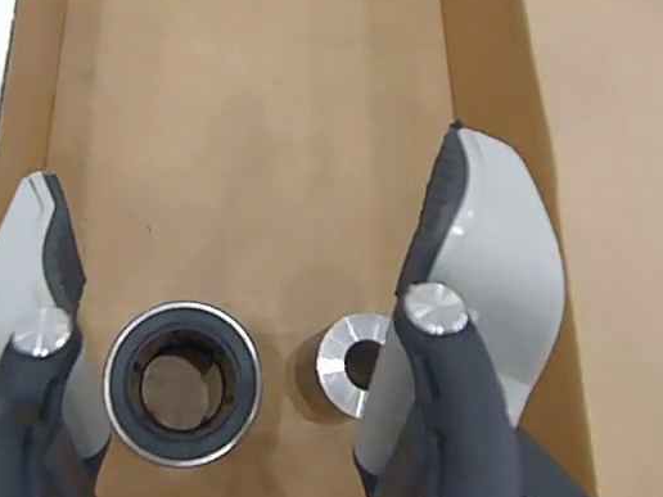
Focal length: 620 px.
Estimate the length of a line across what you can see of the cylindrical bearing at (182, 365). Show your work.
Physical size ≈ 5.1 cm
Endpoints: (182, 302), (182, 466)
Size in pixels = 466 - 302 = 164 px
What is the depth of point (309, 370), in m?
0.259
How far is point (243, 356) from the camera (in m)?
0.203
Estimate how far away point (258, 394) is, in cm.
19.9
